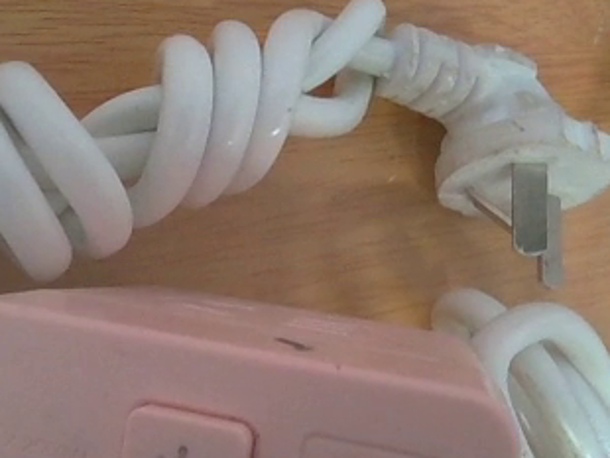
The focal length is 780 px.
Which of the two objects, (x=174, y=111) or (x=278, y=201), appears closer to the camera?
(x=174, y=111)

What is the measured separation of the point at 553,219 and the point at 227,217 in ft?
0.209

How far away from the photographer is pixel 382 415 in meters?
0.068

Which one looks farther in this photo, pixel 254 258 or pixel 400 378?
pixel 254 258

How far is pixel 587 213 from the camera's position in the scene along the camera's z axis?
7.40 inches

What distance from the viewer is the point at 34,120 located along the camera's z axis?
0.096 metres

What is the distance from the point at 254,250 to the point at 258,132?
0.037 metres

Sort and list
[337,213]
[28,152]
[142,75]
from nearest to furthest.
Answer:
[28,152], [142,75], [337,213]

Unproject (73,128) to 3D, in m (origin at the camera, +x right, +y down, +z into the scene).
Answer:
(-0.029, -0.013, 0.096)

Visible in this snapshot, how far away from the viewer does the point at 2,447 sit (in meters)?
0.071

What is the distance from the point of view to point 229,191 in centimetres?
11.7

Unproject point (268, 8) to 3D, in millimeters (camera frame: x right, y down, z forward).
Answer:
(-7, -39, 144)

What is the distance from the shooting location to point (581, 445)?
0.142 metres

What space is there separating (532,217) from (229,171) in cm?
6.3

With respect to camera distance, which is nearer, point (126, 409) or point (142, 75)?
point (126, 409)

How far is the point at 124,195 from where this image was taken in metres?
0.101

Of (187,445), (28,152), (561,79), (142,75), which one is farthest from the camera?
(561,79)

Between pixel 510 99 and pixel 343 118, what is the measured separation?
0.034m

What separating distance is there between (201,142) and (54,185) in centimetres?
2.1

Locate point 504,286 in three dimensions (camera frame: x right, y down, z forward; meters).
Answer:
(0.044, 0.013, 0.177)

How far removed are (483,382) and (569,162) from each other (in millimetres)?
83

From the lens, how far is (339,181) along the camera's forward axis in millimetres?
153

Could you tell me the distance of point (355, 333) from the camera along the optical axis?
0.098 meters
